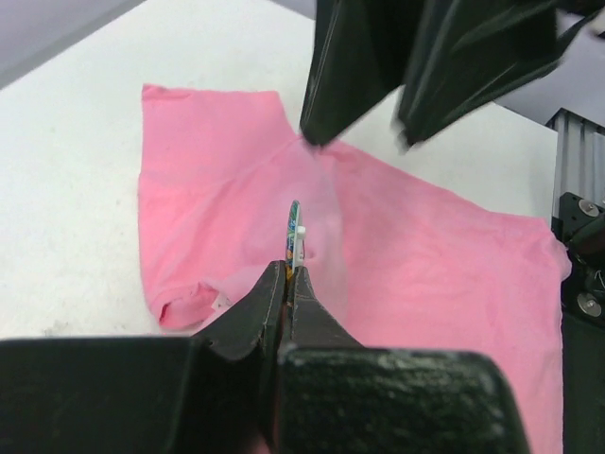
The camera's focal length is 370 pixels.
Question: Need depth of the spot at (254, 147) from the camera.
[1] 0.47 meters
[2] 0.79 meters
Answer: 1

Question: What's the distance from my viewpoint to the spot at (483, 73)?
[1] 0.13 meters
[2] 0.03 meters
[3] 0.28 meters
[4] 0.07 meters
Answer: 1

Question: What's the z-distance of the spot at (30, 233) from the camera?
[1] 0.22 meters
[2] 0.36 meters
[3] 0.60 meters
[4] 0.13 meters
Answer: 2

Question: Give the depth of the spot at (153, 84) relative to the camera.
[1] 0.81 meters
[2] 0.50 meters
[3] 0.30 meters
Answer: 2

